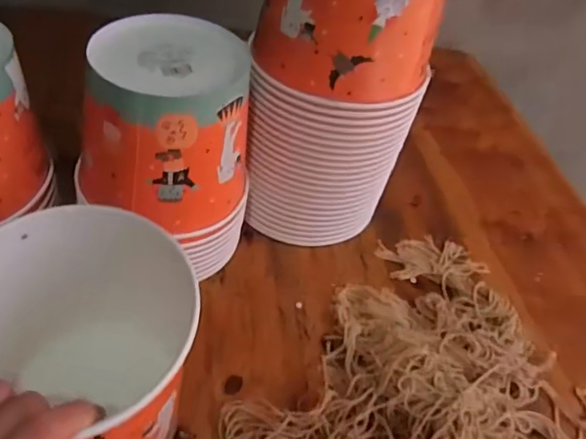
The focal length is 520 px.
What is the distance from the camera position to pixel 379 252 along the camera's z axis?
572 mm

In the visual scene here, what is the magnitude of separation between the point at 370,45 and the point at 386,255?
23.7 cm

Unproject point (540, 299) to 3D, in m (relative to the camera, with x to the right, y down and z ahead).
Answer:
(0.229, 0.072, 0.570)

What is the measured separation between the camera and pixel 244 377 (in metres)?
0.445

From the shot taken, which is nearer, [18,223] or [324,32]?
[18,223]

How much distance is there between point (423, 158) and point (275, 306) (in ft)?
1.016

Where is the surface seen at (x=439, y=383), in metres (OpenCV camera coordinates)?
(0.104, 0.121, 0.439)

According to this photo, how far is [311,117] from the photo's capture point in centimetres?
46.6

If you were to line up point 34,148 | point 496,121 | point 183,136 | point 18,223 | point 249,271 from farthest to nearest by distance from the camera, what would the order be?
point 496,121 → point 249,271 → point 34,148 → point 183,136 → point 18,223

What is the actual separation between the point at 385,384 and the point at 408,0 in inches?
11.47

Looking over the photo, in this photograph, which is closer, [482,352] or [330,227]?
[482,352]

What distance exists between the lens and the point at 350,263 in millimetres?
556

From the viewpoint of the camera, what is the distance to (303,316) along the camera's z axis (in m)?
0.500

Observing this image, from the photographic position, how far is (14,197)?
1.363 feet

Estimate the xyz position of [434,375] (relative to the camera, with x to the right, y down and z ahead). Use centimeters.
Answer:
(10.2, 11.7, 44.4)

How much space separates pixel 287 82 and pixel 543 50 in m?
0.680

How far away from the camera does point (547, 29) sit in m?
0.933

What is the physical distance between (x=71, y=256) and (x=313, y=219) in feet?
0.808

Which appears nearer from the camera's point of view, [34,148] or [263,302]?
[34,148]

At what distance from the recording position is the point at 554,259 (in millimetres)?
615

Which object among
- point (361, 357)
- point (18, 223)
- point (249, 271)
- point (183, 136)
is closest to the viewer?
point (18, 223)

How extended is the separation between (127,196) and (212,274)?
12.9cm

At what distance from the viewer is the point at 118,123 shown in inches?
14.53
